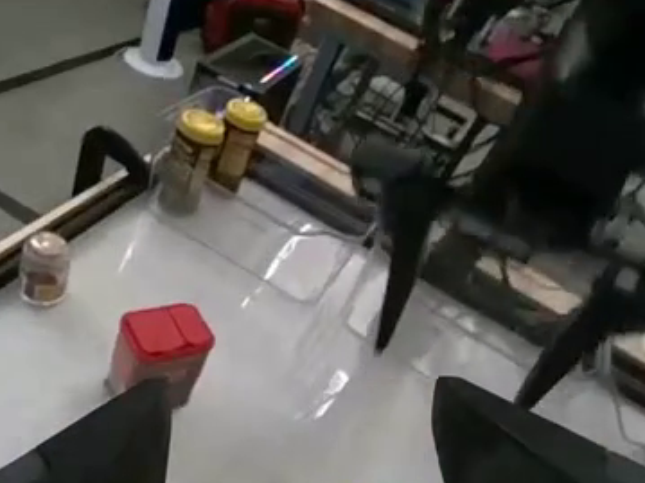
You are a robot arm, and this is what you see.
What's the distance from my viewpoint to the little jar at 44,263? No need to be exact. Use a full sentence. The distance between the lens and the little jar at 44,263 is 49 centimeters.
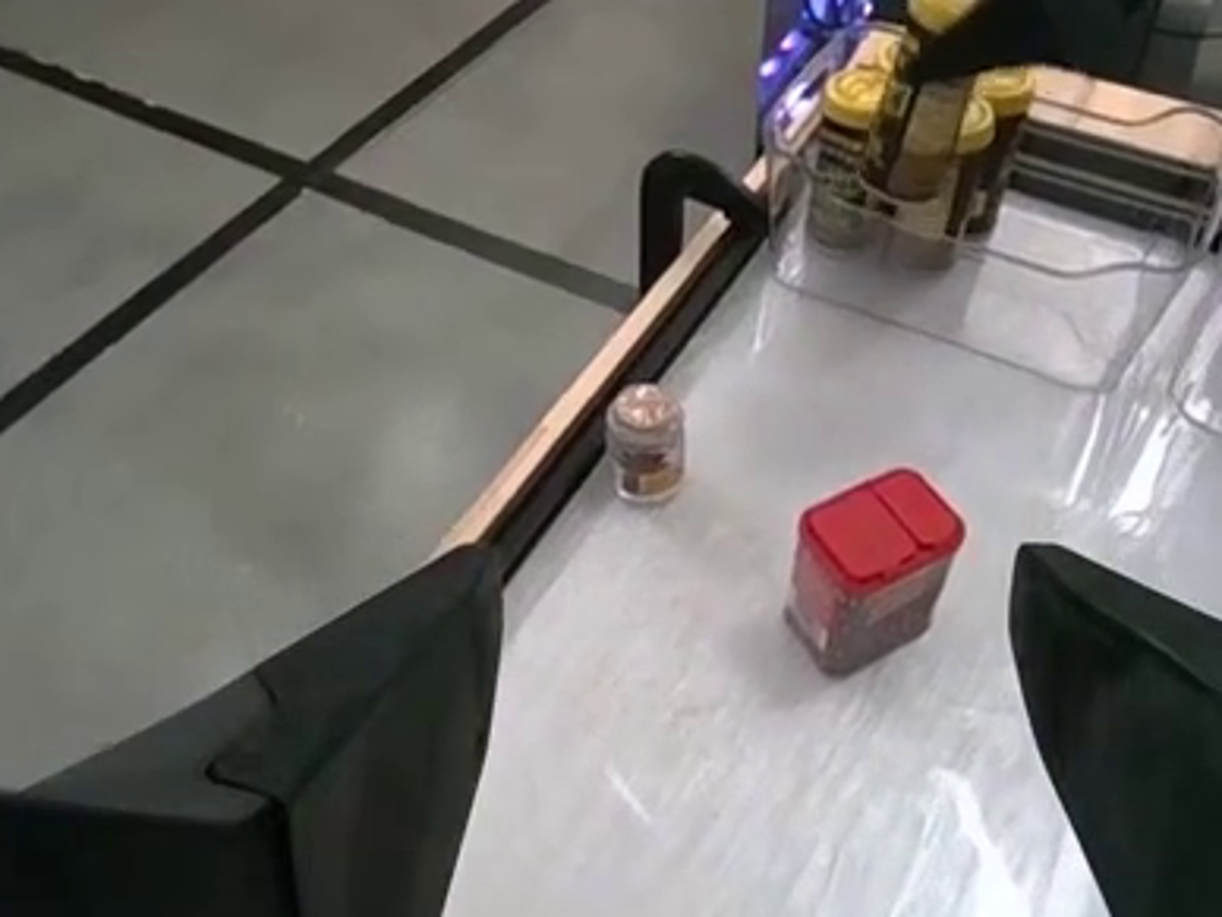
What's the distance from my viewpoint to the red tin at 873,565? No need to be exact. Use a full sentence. The distance between the lens and the red tin at 873,565 is 43 centimeters.
